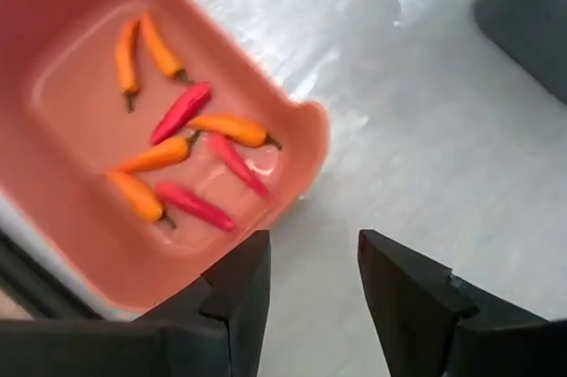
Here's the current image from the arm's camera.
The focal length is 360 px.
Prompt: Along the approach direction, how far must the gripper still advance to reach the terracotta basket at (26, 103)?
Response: ~15.4 cm

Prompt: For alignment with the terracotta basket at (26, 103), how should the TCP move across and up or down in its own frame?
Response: left by 18.8 cm, then up by 2.9 cm

